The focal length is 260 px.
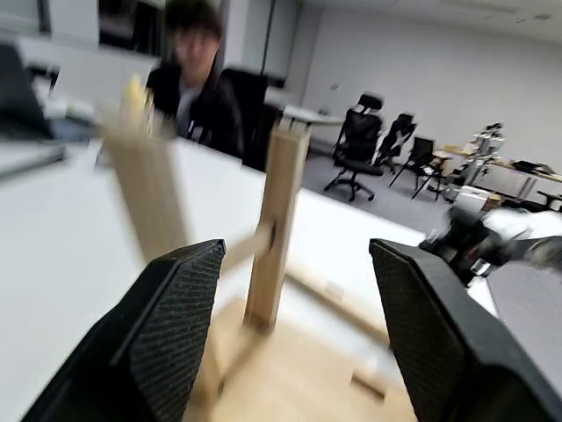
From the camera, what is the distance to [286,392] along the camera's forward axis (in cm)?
24.5

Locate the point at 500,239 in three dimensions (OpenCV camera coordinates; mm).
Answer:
(257, 14, 325)

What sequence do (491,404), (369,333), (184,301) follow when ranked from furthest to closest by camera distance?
(369,333) > (184,301) > (491,404)

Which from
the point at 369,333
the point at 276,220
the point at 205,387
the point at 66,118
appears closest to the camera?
the point at 205,387

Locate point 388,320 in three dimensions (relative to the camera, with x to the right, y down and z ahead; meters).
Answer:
(0.031, 0.029, 0.083)

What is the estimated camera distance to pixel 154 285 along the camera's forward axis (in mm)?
63

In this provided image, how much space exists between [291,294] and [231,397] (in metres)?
0.184

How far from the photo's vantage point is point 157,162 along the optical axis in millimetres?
126

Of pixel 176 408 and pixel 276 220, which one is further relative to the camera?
pixel 276 220

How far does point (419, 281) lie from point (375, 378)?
26.7 cm

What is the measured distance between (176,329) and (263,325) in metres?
0.253

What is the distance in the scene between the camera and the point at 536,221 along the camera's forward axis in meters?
0.351

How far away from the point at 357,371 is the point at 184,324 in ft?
0.876

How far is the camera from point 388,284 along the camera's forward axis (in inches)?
3.22

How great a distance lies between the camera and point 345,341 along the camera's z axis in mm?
344

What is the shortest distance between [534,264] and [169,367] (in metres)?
0.450

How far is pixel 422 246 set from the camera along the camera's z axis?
330 millimetres

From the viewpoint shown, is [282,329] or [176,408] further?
[282,329]

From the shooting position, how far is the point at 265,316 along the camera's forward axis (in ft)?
0.984

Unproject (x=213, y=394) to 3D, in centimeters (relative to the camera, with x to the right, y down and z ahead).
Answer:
(-6.4, 13.9, 22.4)

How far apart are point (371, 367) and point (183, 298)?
0.315m

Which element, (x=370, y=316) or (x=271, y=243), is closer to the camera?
(x=271, y=243)

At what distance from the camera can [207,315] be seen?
85mm
